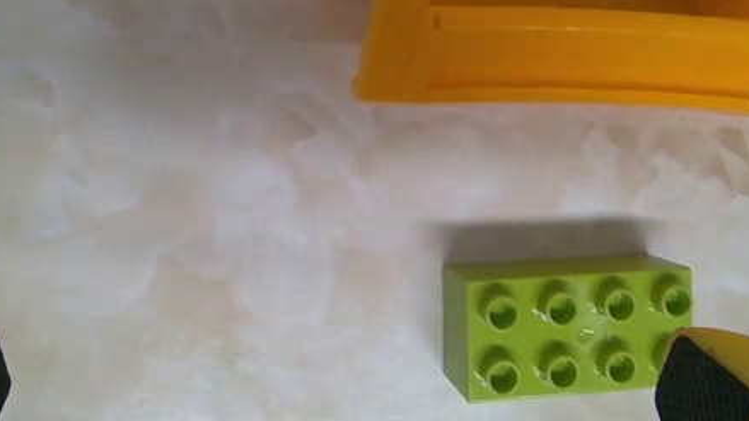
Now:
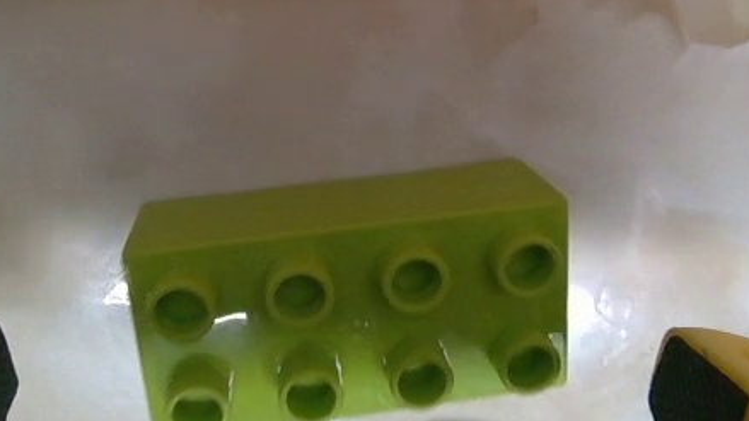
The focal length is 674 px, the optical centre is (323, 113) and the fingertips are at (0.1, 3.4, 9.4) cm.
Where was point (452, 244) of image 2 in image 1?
[637, 287]
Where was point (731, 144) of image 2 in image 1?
out of view
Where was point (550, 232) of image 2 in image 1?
[686, 285]
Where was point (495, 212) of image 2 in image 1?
[658, 272]
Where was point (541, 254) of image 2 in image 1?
[681, 298]
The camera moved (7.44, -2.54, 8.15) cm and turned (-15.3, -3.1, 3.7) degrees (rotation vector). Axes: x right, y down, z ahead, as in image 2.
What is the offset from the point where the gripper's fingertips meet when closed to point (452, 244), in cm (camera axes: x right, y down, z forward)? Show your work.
Same point in image 1: (637, 287)
Lens distortion: small
With the camera's turn undone = (637, 287) rotated by (15.3, 3.1, -3.7) degrees = (678, 84)
Parallax in x = 678 - 452 = 226 px
Pixels from centre = 678 - 323 = 355 px
Depth = (focal length * move right - pixels from centre * move ahead) / parallax = (674 * 7.44 - 355 * 8.15) / 226 = (5014.56 - 2893.25) / 226 = 2121.31 / 226 = 9.4 cm
Right of the camera = (x - centre x) * depth / focal length = (452 - 323) * 9.4 / 674 = 1.8 cm
Down from the camera = (y - centre y) * depth / focal length = (244 - 113) * 9.4 / 674 = 1.8 cm
Offset = (right, down, depth) - fingertips = (1.8, 1.8, 9.4) - (0.1, 3.4, 9.4) = (1.7, -1.6, 0.0) cm
Between the fingers? maybe
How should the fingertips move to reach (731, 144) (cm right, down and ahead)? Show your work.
Same point in image 1: out of view, so can't triangulate
Estimated depth ~ 11.7 cm
Right of the camera = (x - centre x) * depth / focal length = (731 - 323) * 11.7 / 674 = 7.1 cm
Down from the camera = (y - centre y) * depth / focal length = (144 - 113) * 11.7 / 674 = 0.5 cm
Offset = (right, down, depth) - fingertips = (7.1, 0.5, 11.7) - (0.1, 3.4, 9.4) = (7.0, -2.9, 2.3) cm
Between the fingers? no
